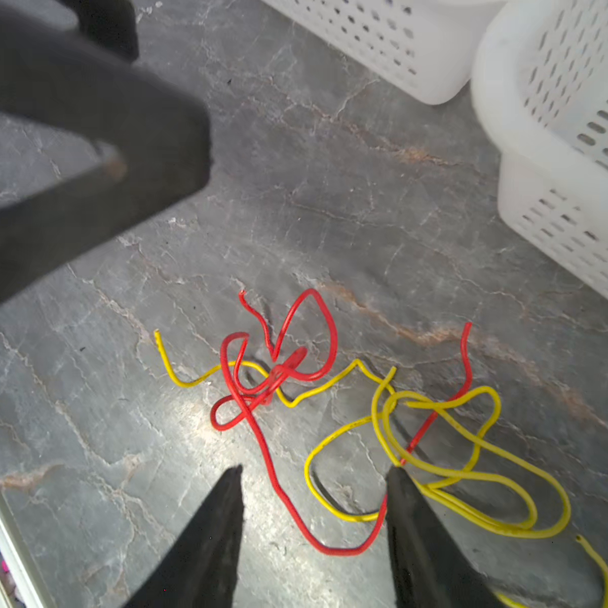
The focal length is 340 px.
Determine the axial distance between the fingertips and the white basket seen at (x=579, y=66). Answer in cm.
14.6 centimeters.
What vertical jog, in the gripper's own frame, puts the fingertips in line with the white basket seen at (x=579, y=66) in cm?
Up by 10.6 centimeters.
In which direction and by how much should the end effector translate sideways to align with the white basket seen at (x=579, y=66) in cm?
Right by 14.2 centimeters.
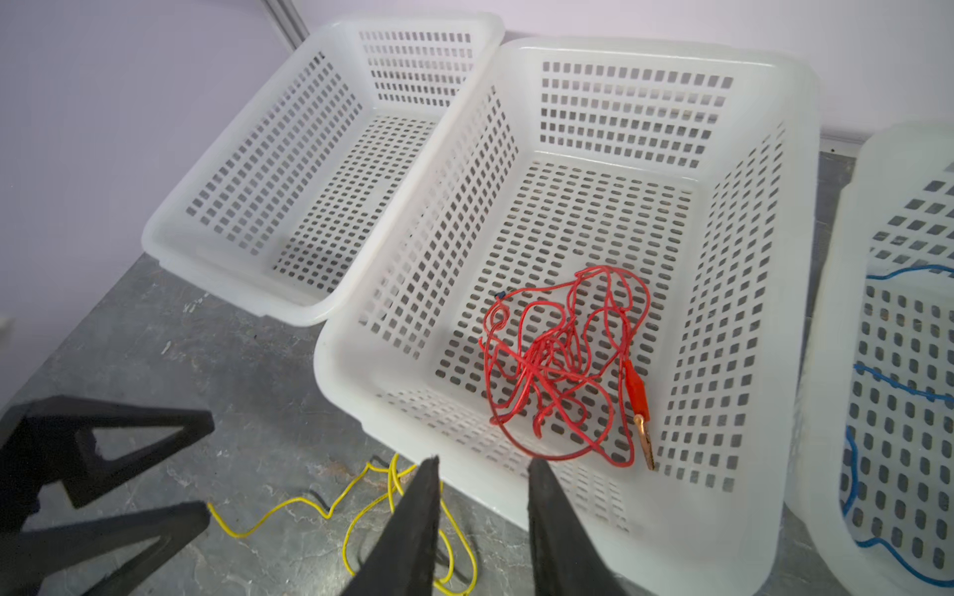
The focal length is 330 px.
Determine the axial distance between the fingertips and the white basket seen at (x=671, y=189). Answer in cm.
28.2 centimeters.
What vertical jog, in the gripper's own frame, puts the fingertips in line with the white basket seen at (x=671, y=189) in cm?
Up by 1.6 centimeters.
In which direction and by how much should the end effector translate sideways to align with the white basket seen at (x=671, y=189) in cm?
Right by 19.6 centimeters.
